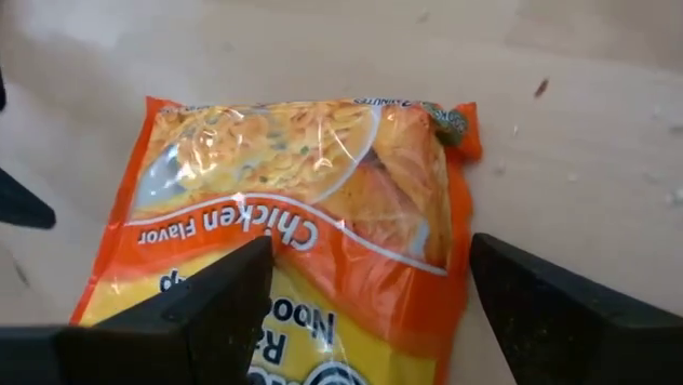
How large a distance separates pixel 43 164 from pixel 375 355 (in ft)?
0.821

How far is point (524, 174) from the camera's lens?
11.6 cm

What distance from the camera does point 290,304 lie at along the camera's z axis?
10.1 centimetres

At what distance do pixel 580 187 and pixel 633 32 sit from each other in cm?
5.6

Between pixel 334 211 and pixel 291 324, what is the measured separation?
0.113 ft

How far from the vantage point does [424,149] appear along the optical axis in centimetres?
10.5

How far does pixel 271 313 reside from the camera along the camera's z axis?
0.333ft

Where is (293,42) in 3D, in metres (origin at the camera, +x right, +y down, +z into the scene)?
(-0.024, -0.073, 0.172)

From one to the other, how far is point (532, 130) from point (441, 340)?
0.075m

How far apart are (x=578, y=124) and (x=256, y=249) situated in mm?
108

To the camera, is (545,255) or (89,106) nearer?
(545,255)

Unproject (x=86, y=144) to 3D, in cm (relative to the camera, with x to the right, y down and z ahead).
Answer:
(-15.7, -3.0, 21.4)

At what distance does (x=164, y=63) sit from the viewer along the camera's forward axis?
20.6 centimetres

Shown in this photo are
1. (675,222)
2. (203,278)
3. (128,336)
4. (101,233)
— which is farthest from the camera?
(101,233)

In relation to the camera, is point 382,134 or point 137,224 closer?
point 382,134

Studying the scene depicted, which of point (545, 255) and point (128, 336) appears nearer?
point (128, 336)

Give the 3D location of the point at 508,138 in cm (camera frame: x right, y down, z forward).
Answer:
(5.8, -1.8, 12.1)

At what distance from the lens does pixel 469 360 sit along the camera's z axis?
10.7cm

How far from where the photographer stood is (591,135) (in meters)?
0.111

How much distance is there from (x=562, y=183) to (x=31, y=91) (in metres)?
0.342

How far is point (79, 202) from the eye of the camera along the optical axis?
0.201 m

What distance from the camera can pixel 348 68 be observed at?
6.10 inches

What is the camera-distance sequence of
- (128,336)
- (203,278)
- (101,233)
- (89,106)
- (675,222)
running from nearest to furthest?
(128,336) < (203,278) < (675,222) < (101,233) < (89,106)
